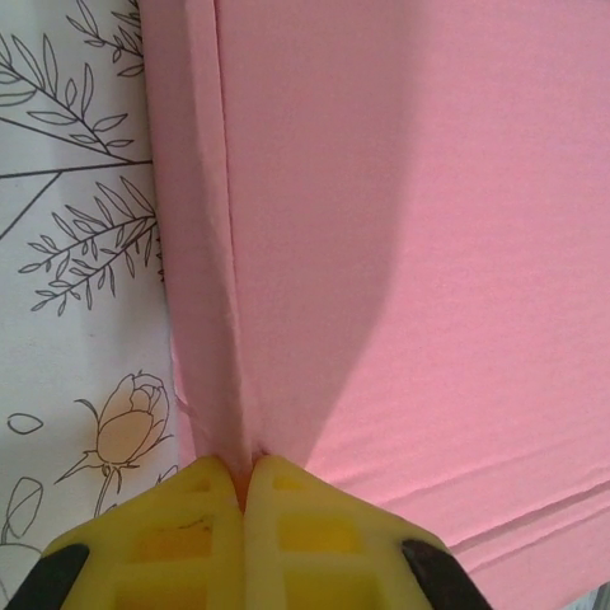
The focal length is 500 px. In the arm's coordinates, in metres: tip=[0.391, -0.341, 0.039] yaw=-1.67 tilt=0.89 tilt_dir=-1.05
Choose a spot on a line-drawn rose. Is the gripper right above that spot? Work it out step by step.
Line-drawn rose: pixel (131, 422)
Spot straight below the gripper: (177, 464)
Gap right in the picture ≈ -0.012 m
Gap up in the picture ≈ 0.011 m
Picture right, in the arm's axes = (cos(yaw), sin(yaw)) = (cos(-1.67), sin(-1.67)) = (-0.099, -0.995)
Picture up, in the arm's axes = (-sin(yaw), cos(yaw)) = (0.995, -0.099)
Move = gap right · picture right + gap up · picture up = -0.012 · (-0.099, -0.995) + 0.011 · (0.995, -0.099) = (0.012, 0.011) m
New position = tip + move = (0.391, -0.341) + (0.012, 0.011) = (0.403, -0.330) m
Length of the move = √(0.012² + 0.011²) = 0.016 m
Lined up (within 0.02 m)? 0.016 < 0.02, so yes
